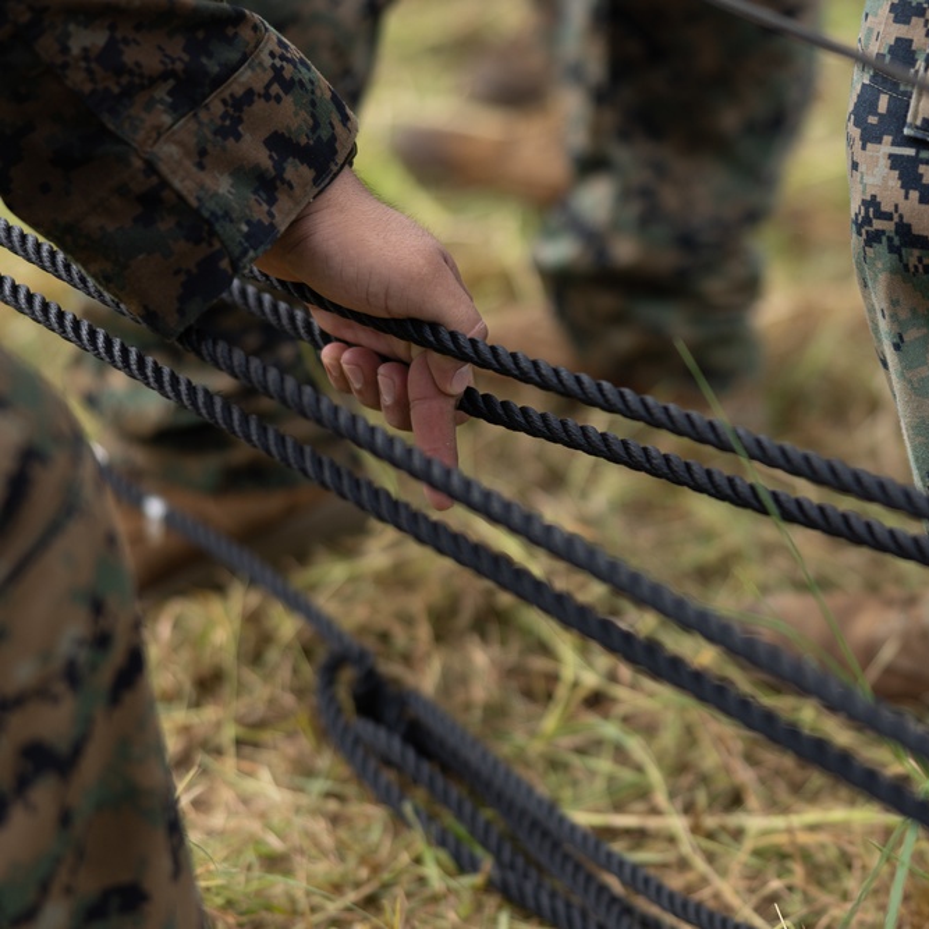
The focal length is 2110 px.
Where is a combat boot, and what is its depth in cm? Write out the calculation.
Position in the image: (234, 521)
Opposite edges: (128, 549), (357, 507)
Span in the image = sqrt((357 - 128)**2 + (549 - 507)**2) = 233 px
Real span ~ 23.0 cm
Distance from the camera = focal length * real span / span in the image = 2110 * 23.0 / 233 = 208.3 cm
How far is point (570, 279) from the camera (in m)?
2.436
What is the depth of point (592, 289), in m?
2.430
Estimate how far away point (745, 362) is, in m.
2.463
